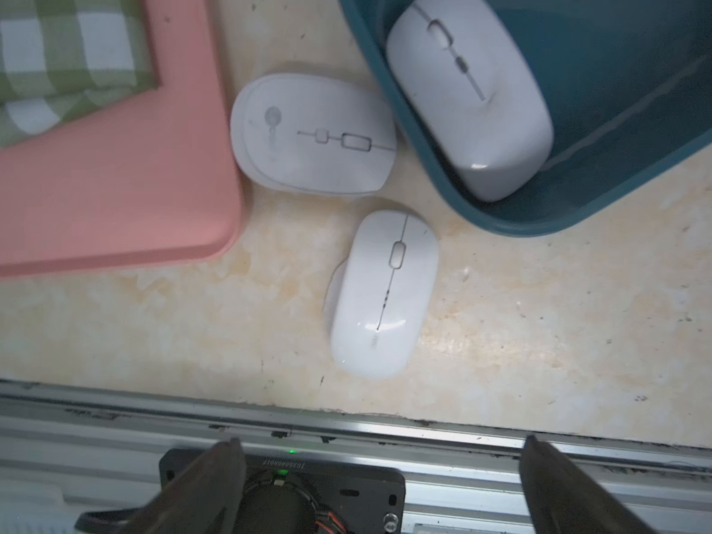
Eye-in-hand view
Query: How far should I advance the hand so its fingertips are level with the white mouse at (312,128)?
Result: 11.8 centimeters from the fingertips.
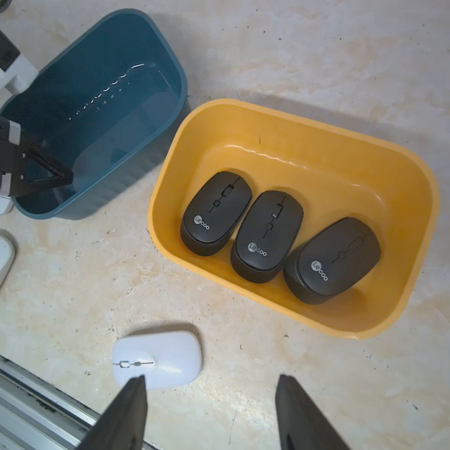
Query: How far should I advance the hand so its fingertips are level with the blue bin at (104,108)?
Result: 32.6 centimeters from the fingertips.
